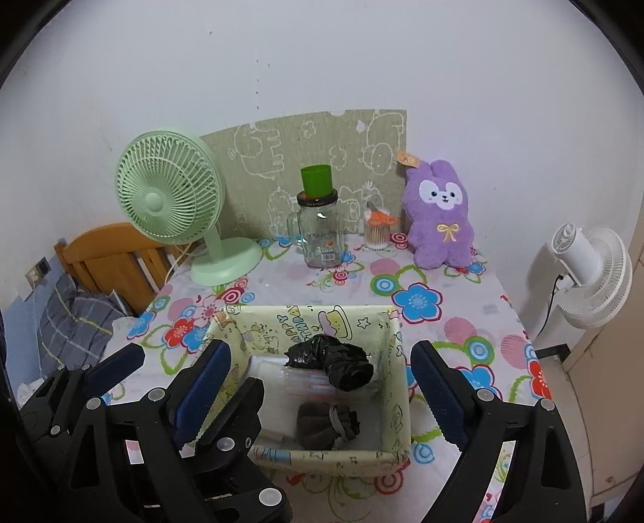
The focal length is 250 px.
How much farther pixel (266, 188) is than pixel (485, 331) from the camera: 0.23 metres.
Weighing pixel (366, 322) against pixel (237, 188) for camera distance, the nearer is pixel (366, 322).
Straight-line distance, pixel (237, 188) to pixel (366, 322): 0.45 metres.
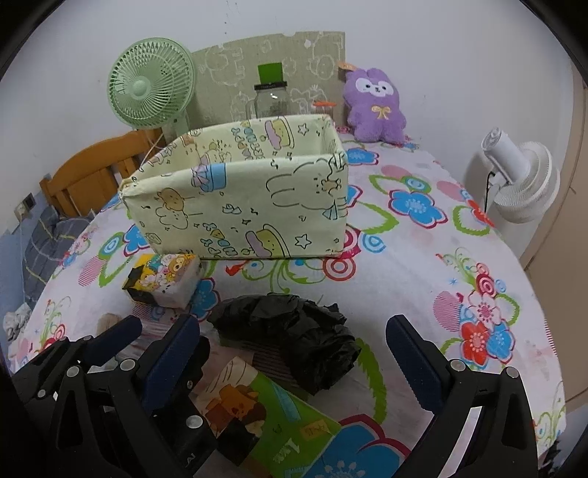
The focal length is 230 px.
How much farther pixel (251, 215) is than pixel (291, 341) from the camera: 0.05 metres.
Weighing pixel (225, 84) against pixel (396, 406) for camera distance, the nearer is pixel (396, 406).
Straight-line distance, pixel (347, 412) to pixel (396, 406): 0.03 metres.
